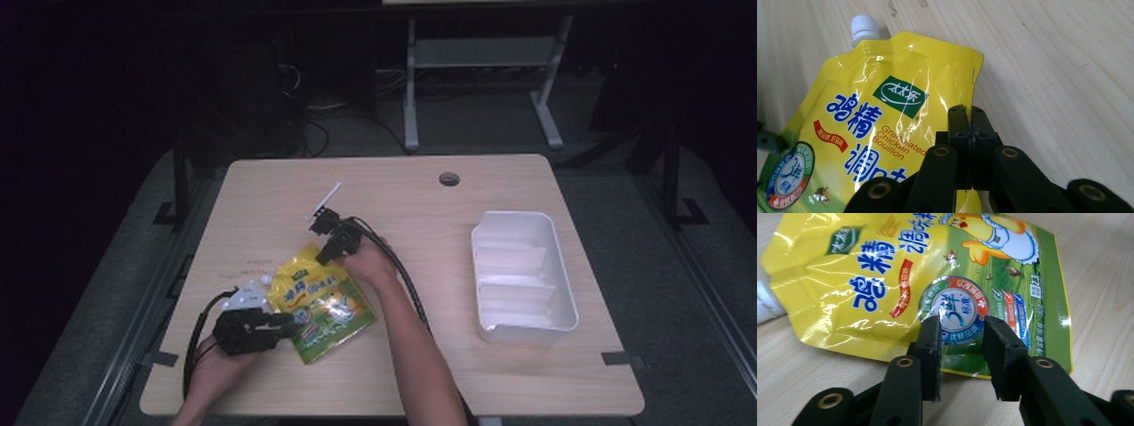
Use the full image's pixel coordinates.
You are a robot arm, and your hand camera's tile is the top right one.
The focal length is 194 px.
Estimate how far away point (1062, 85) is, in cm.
12.3
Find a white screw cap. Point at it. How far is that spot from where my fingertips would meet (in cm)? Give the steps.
Where the fingertips would meet: pixel (960, 121), depth ≈ 11.2 cm
White screw cap: pixel (864, 26), depth ≈ 14.0 cm
Ahead = object depth - fingertip depth = 14.0 - 11.2 = 2.8 cm
Right of the fingertips ≈ -6.7 cm
Down from the fingertips ≈ -6.7 cm
Total distance = √(ahead² + right² + down²) = √(2.8² + (-6.7)² + (-6.7)²) = 9.9 cm
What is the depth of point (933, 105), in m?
0.123
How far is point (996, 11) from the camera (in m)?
0.145
